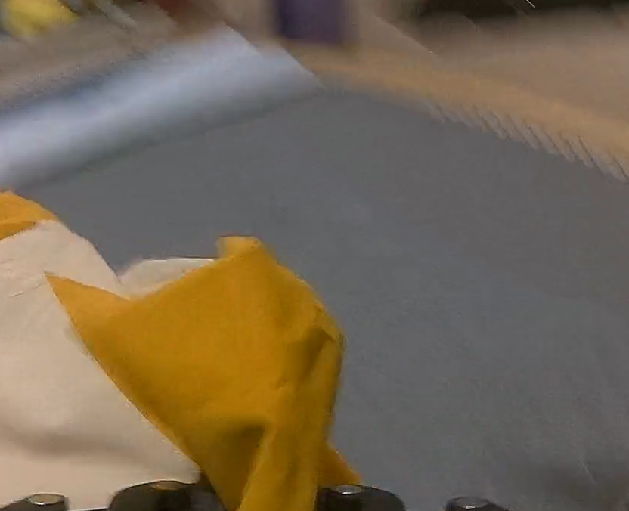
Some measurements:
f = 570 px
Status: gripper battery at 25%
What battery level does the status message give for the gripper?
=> 25%
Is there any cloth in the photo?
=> Yes, there is cloth in the photo.
Would you say the point at (621, 216) is behind the spot near (465, 289), depth-wise, from the camera's view?
=> Yes.
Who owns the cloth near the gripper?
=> The photo can't show that.
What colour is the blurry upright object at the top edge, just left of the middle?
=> Dark purple.
